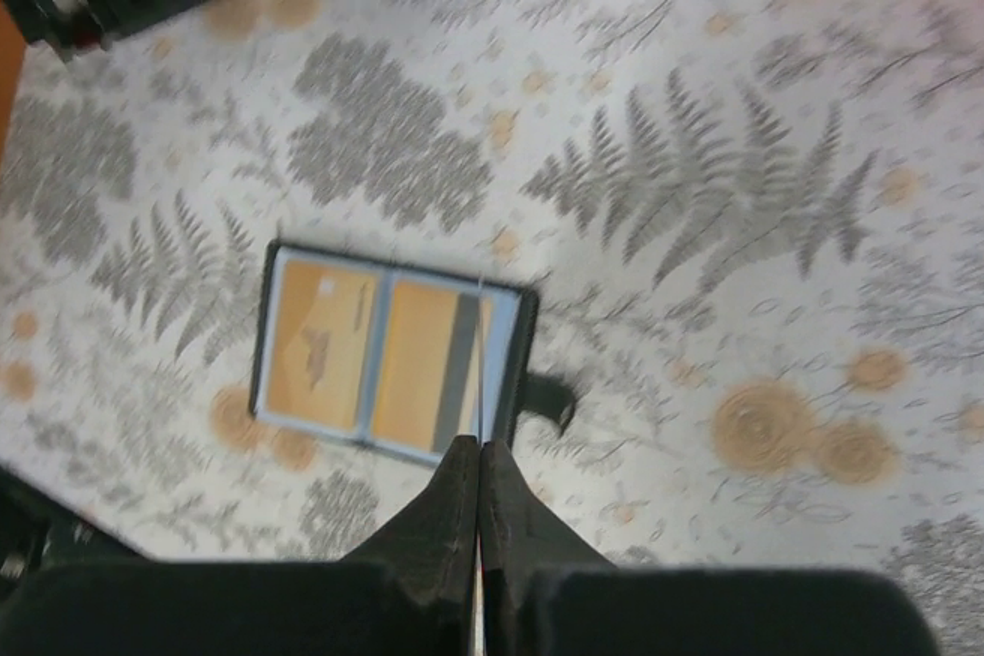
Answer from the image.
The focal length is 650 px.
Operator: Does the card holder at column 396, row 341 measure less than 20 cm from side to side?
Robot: Yes.
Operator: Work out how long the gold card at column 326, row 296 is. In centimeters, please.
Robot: 8.5 cm, roughly.
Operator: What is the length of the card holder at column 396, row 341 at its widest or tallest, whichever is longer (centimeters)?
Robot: Looks like 17.3 cm.
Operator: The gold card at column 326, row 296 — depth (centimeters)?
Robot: I'd estimate 34.8 cm.
